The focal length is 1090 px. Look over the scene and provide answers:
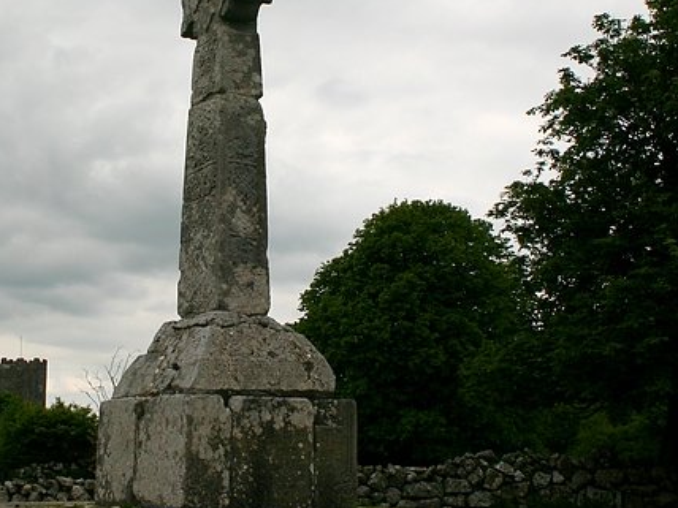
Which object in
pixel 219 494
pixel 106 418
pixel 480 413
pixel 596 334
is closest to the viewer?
pixel 219 494

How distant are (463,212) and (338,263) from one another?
4.32 metres

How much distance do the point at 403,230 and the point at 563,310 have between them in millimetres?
14284

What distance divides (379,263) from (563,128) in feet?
43.3

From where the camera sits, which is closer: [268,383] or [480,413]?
[268,383]

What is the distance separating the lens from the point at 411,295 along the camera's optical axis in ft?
105

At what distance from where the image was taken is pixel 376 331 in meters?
31.5

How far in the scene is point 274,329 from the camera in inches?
380

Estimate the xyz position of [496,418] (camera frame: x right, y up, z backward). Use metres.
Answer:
(4.53, -4.74, -31.53)

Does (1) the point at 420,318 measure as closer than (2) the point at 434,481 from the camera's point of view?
No

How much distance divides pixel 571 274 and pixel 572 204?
4.33 ft

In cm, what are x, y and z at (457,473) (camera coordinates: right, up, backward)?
(213, -398, -1980)

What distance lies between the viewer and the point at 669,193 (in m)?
18.9

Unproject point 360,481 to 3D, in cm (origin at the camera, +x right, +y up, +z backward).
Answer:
(39, -414, -1980)

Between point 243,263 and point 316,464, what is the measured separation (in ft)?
6.24

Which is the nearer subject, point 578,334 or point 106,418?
point 106,418

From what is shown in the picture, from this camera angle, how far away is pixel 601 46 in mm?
21254

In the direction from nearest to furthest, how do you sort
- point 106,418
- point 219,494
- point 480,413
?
1. point 219,494
2. point 106,418
3. point 480,413

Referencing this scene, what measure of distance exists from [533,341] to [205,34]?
1095 centimetres

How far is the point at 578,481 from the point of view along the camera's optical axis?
19.5 m

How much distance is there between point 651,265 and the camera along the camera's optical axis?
1829 centimetres

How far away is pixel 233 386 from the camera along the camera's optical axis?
9118 millimetres

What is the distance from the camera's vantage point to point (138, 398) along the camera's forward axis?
968cm
